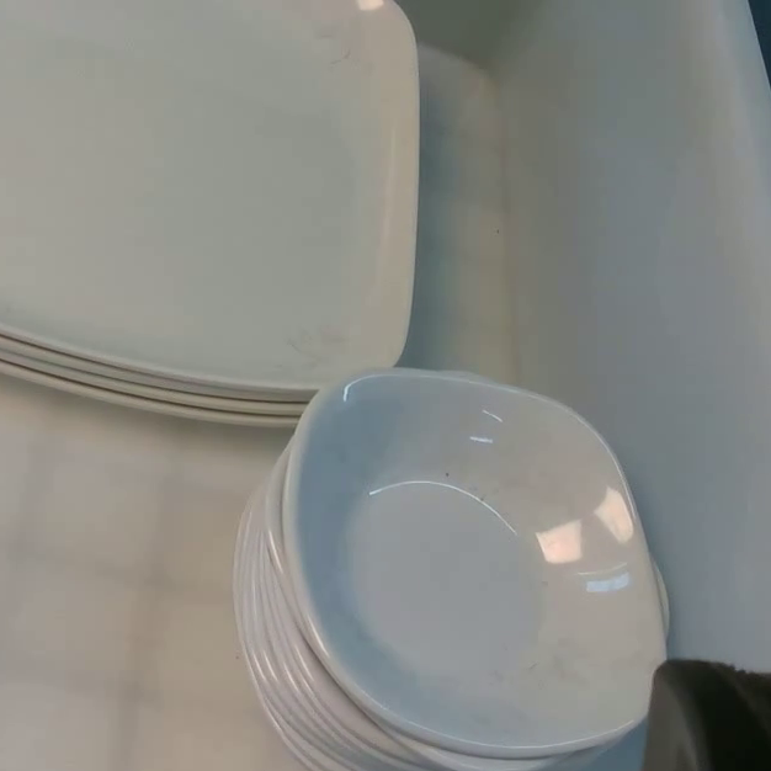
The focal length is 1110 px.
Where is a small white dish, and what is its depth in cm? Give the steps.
Location: (472, 574)
Edge pixels: (449, 375), (493, 757)
Span in the image = √((493 - 449)² + (757 - 375)²) = 385 px
Physical span ≈ 12.4 cm
Distance = focal length × physical span / span in the image = 1110 × 12.4 / 385 = 35.8 cm
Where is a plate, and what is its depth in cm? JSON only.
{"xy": [132, 205], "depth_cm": 42.1}
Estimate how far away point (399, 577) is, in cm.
35.1
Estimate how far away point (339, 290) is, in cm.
43.2
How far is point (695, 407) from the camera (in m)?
0.379
